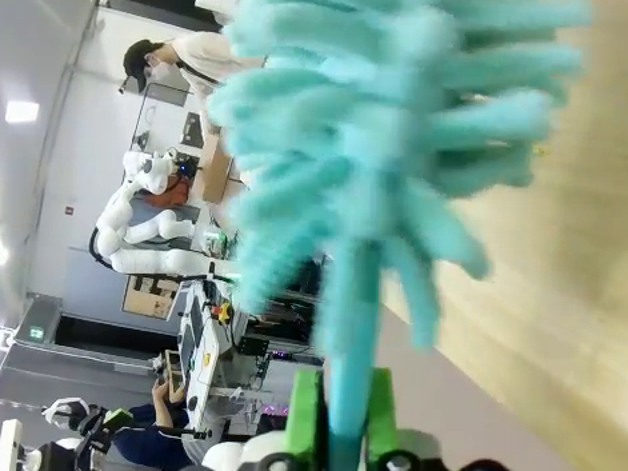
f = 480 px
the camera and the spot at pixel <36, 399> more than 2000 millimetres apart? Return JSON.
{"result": true}
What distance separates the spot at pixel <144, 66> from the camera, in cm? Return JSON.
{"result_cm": 220.1}
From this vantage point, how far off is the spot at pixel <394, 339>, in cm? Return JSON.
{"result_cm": 84.8}
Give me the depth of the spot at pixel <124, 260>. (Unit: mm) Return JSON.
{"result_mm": 2280}
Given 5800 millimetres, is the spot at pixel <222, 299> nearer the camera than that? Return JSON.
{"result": true}
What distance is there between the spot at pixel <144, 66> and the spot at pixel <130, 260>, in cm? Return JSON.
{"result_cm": 97.0}
